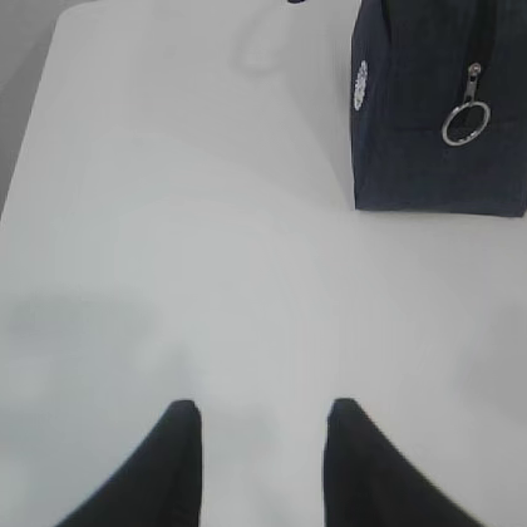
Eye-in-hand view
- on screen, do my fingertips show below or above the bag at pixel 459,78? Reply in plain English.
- In the picture, the fingertips are below the bag at pixel 459,78.
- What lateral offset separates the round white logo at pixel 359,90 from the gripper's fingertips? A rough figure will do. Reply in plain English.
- It's 7 cm right.
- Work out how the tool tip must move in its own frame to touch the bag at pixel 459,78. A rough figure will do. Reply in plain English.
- It's 12 cm right, 6 cm up and 28 cm forward.
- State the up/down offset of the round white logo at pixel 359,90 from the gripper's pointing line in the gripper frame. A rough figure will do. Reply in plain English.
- Approximately 4 cm up.
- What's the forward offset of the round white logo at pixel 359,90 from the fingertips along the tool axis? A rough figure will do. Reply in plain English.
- 37 cm forward.
